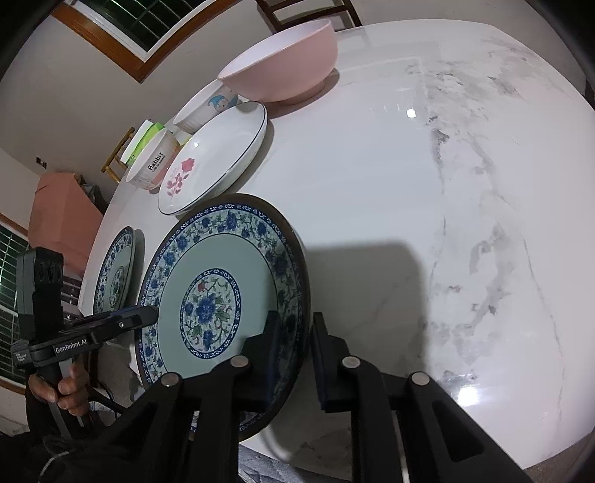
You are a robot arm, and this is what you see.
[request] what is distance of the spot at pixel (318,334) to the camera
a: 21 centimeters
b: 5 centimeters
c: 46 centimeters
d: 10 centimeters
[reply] d
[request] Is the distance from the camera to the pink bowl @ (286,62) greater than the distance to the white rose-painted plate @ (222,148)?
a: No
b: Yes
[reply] a
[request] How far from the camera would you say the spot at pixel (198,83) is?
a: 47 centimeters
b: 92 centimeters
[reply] b
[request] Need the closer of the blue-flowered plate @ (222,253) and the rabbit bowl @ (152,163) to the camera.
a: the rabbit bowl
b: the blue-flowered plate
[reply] b
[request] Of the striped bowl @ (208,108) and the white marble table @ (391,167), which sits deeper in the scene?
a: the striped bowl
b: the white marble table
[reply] a
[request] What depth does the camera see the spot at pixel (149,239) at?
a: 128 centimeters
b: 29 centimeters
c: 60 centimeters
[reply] b
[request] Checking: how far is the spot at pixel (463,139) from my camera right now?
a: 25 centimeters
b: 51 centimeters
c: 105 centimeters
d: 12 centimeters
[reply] d
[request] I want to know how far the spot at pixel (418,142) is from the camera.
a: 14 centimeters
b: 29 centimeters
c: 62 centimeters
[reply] a
